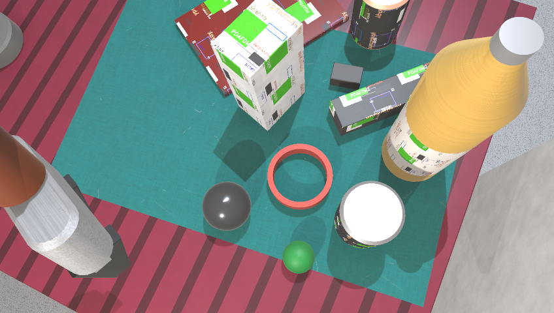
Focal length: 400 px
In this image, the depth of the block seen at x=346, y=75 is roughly 59.5 centimetres.
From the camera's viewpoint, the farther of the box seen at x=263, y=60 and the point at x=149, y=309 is the point at x=149, y=309.
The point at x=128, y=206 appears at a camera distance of 59.6 centimetres.
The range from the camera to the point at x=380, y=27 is 56.4 centimetres.
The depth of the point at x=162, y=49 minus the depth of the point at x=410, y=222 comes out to 10.0 centimetres.
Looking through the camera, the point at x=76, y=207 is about 27.5 centimetres away.
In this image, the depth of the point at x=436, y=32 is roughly 62.8 centimetres.
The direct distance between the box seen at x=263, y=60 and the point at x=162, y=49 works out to 29.2 centimetres.
